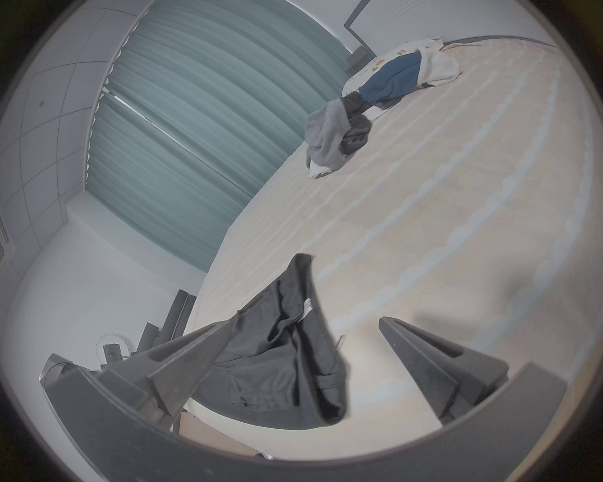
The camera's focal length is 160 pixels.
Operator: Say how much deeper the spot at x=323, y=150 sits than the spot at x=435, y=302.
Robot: The spot at x=323, y=150 is farther by 238mm.
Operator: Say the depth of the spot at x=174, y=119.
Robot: The camera is 1089mm from the spot at x=174, y=119.
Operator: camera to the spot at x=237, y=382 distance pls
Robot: 197mm, roughly.
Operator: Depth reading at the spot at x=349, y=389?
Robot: About 110mm from the camera.
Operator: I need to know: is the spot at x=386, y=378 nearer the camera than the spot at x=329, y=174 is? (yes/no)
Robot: yes
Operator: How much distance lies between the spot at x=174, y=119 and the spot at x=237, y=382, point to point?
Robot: Close to 2011mm.
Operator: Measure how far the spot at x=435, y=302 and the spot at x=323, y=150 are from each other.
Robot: Straight line: 354mm.
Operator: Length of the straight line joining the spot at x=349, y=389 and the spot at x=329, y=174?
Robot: Straight line: 415mm.
